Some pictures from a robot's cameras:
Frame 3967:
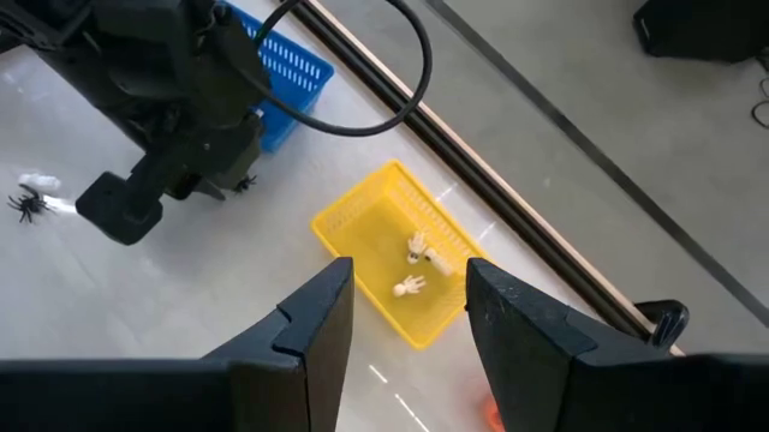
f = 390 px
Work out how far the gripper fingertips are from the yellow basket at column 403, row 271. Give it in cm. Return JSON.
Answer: {"value_cm": 30.5}
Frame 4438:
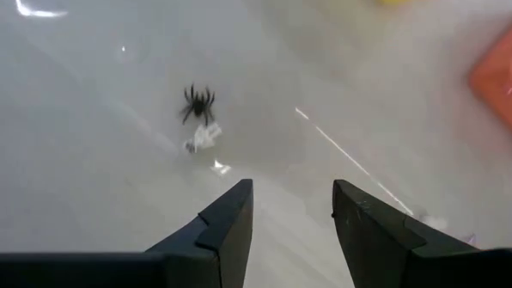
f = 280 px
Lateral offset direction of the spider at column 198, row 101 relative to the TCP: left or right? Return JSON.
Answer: {"value": "left"}
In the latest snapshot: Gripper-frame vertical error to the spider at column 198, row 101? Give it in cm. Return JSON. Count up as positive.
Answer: {"up_cm": 1.0}
